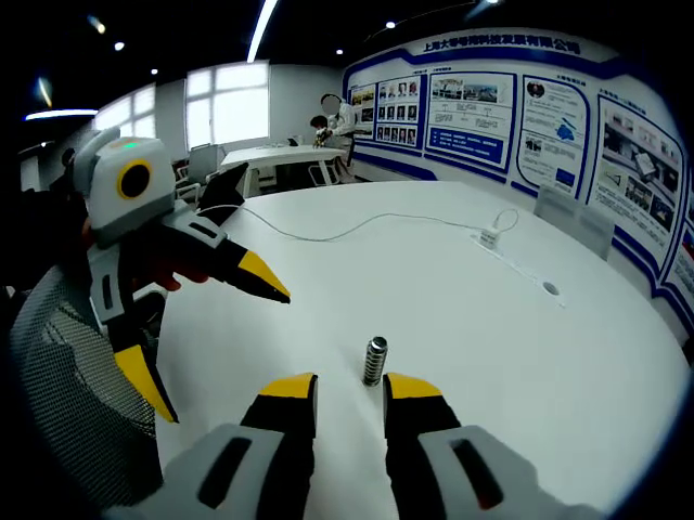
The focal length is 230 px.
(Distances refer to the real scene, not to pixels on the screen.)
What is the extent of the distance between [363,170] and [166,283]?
14.073ft

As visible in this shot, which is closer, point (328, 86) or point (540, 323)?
point (540, 323)

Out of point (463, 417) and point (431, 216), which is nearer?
point (463, 417)

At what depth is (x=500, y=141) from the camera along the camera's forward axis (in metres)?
1.61

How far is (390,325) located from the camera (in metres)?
0.25

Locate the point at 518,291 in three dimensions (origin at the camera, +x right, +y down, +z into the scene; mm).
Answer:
(276, 41, 301)

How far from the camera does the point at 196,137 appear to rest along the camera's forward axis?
10.084ft

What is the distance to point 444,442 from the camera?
50 mm

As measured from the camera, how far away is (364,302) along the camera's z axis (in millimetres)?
278

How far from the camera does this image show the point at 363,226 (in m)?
0.47

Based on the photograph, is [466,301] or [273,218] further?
[273,218]

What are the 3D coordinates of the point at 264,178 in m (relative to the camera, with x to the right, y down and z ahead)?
(-1.680, -1.711, 3.922)

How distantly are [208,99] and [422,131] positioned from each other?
3889 mm

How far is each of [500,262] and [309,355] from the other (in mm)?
381

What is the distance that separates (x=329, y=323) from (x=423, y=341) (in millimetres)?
106

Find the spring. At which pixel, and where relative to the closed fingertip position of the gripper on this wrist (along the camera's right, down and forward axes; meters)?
(376, 361), offset (0.016, 0.012, 0.041)

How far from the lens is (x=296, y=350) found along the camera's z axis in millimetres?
214

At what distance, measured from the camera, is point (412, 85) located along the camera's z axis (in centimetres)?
228.2
